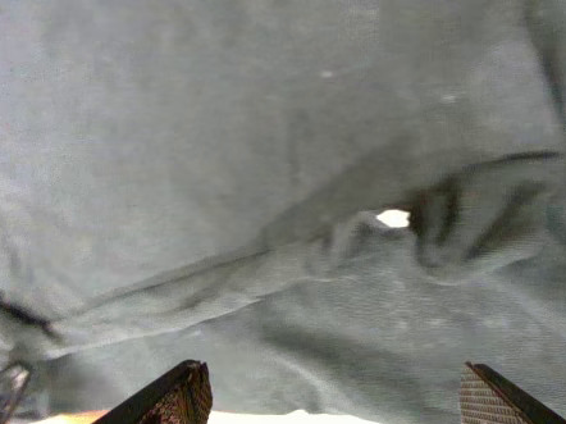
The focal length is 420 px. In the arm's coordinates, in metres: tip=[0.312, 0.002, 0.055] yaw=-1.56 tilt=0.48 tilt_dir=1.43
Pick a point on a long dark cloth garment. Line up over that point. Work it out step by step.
Long dark cloth garment: at (179, 141)
Going straight down, the gripper lands at: (419, 268)
Gap right in the picture ≈ -0.119 m
Gap up in the picture ≈ 0.036 m
Picture right, in the arm's axes = (cos(yaw), sin(yaw)) = (cos(-1.56), sin(-1.56)) = (0.011, -1.000)
Picture up, in the arm's axes = (-sin(yaw), cos(yaw)) = (1.000, 0.011)
Move = gap right · picture right + gap up · picture up = -0.119 · (0.011, -1.000) + 0.036 · (1.000, 0.011) = (0.035, 0.119) m
Goal = tip + move = (0.312, 0.002) + (0.035, 0.119) = (0.347, 0.121) m
Length of the move = √(0.035² + 0.119²) = 0.124 m
Lined up to begin with (within 0.02 m)? 0.124 ≥ 0.02, so no
